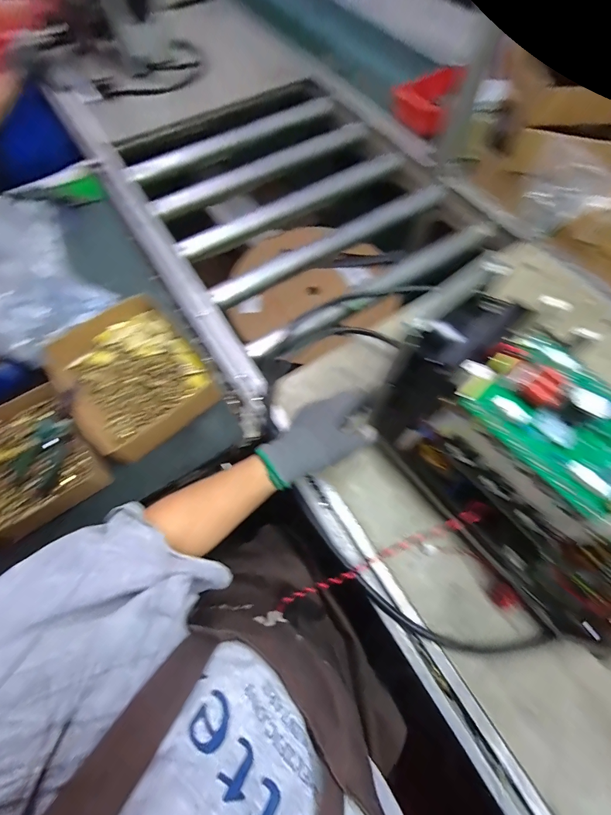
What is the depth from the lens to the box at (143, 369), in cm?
48.7
